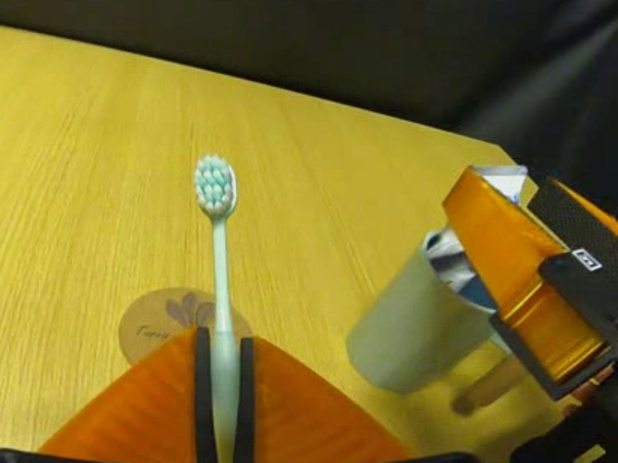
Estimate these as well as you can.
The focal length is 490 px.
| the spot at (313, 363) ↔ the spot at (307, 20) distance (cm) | 49.5 |
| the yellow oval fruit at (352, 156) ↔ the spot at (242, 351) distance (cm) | No yellow oval fruit visible. |
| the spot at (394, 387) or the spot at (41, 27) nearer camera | spot at (394, 387) |
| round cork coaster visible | Yes. |
